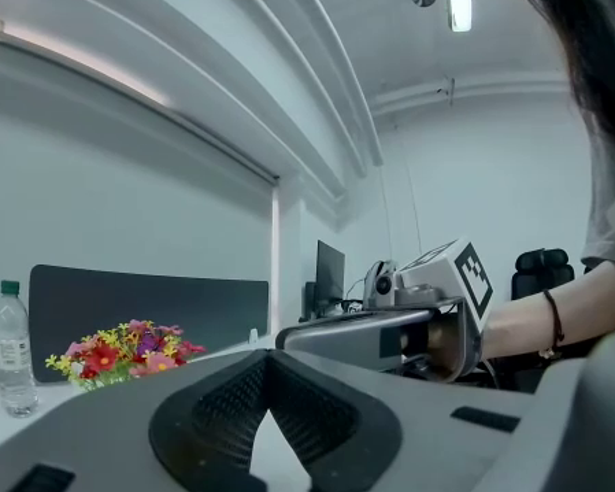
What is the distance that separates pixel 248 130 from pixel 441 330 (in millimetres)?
1205

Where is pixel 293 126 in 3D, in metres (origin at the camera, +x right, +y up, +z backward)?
(-0.068, 0.770, -1.235)

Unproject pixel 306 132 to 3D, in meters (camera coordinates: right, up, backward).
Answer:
(0.010, 0.793, -1.353)

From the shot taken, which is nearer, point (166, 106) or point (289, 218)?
point (166, 106)

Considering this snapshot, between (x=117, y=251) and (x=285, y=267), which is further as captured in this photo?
(x=285, y=267)

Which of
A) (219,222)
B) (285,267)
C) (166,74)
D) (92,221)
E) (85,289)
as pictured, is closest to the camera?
(85,289)

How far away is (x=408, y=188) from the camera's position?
6.641 ft

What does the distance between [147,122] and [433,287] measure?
3.450ft

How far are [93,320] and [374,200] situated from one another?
7.382ft

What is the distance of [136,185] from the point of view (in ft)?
1.959

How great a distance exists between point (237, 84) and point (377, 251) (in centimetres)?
176.3

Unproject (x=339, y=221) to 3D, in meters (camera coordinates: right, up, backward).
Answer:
(0.334, 0.259, -2.193)

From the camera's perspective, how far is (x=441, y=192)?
1890mm

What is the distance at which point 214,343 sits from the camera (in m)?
0.563

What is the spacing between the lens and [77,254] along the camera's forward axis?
15.60 inches

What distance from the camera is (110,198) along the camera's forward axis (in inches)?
19.86

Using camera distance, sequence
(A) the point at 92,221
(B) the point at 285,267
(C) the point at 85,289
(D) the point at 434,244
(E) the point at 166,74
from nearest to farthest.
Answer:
(C) the point at 85,289 < (A) the point at 92,221 < (E) the point at 166,74 < (B) the point at 285,267 < (D) the point at 434,244

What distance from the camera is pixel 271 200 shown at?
56.61 inches

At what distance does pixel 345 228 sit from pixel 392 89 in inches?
61.49

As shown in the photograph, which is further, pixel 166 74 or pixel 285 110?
pixel 285 110

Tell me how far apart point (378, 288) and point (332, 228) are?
72.54 inches

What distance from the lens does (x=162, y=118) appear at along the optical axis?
2.280 feet

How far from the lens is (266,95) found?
982mm
